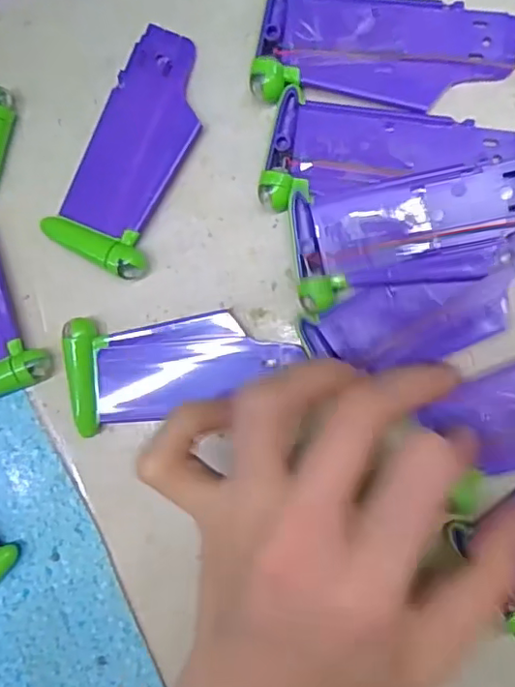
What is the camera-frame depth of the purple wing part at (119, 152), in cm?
22.1
